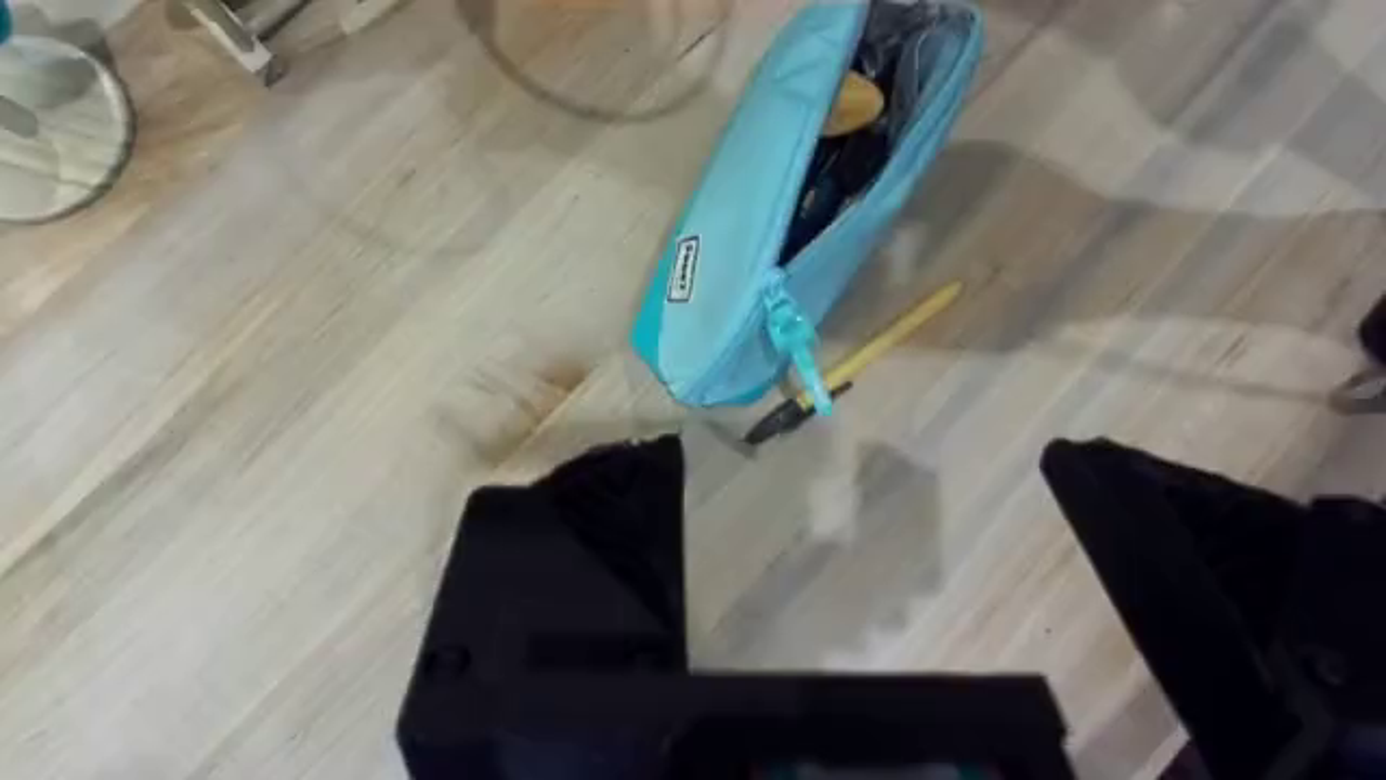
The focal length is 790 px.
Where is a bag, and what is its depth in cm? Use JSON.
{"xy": [787, 274], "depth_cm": 33.1}
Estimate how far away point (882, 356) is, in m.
0.43
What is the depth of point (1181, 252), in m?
0.45
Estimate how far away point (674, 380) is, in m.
0.38
